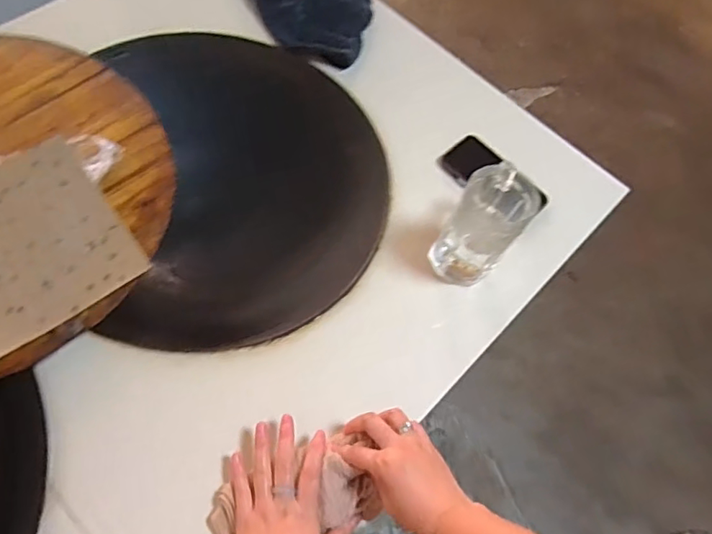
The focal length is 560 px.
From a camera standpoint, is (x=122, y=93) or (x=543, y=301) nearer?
(x=122, y=93)

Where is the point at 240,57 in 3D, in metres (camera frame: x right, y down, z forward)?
(-0.175, -0.314, 0.845)

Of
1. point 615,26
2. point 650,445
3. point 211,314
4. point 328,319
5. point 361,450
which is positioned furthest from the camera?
point 615,26

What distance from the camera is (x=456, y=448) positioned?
1.42m

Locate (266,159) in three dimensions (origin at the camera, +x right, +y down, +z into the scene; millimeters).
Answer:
(-134, -159, 832)

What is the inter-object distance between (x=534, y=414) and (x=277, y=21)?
3.881ft

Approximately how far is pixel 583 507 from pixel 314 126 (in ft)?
3.98

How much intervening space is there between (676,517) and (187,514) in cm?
139.6

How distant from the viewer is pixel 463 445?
1420 millimetres

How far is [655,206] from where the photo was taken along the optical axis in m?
2.08

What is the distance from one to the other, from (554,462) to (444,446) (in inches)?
12.11

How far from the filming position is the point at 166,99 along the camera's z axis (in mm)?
818

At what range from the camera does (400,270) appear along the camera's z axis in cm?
71.0

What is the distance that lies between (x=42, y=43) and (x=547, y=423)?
1417 millimetres

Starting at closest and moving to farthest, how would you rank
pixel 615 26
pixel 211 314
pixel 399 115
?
pixel 211 314 < pixel 399 115 < pixel 615 26

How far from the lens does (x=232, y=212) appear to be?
811 mm

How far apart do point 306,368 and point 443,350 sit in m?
0.17

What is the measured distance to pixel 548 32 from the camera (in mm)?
2160

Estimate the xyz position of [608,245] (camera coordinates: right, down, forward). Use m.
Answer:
(0.772, -0.064, 1.782)

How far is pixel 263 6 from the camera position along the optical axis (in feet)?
2.78

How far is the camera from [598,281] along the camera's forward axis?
1.74 metres

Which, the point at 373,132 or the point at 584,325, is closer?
the point at 373,132

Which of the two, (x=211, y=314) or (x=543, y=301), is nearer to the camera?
(x=211, y=314)
